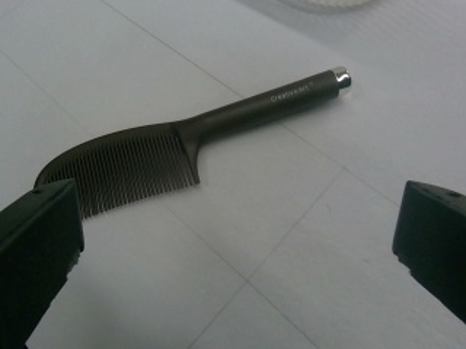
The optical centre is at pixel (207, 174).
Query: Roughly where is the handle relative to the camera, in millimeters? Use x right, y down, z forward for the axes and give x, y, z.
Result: (34, -41, 200)
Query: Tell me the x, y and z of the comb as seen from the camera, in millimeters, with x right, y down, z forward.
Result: (-46, -7, 203)
